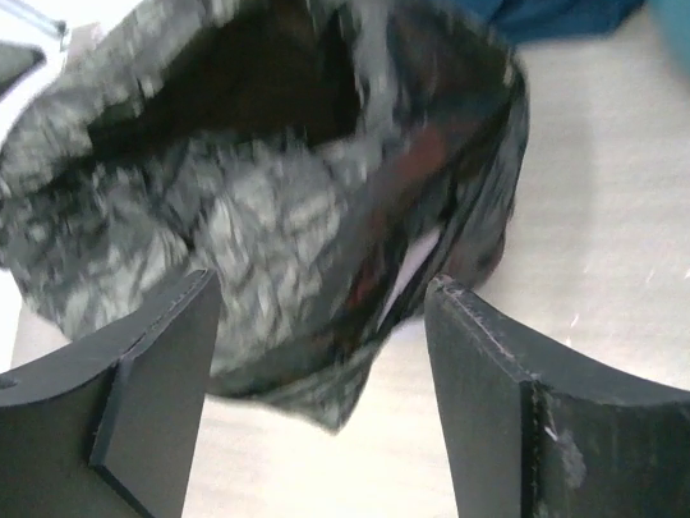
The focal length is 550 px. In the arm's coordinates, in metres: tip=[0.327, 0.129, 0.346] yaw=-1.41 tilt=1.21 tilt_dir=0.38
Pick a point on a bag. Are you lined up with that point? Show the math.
Bag: pixel (242, 147)
Spot straight below the gripper: (543, 344)
Offset right in the image ≈ -0.108 m
Offset up in the image ≈ 0.100 m
Image right, in the arm's axes = (cos(yaw), sin(yaw)) = (cos(-1.41), sin(-1.41)) = (0.160, -0.987)
Image up, in the arm's axes = (-sin(yaw), cos(yaw)) = (0.987, 0.160)
Move = offset right · image right + offset up · image up = -0.108 · (0.160, -0.987) + 0.100 · (0.987, 0.160) = (0.081, 0.123) m
Target = tip + move = (0.327, 0.129) + (0.081, 0.123) = (0.408, 0.252) m
Distance to move = √(0.081² + 0.123²) = 0.147 m
Lined up (within 0.02 m)? 0.147 ≥ 0.02, so no
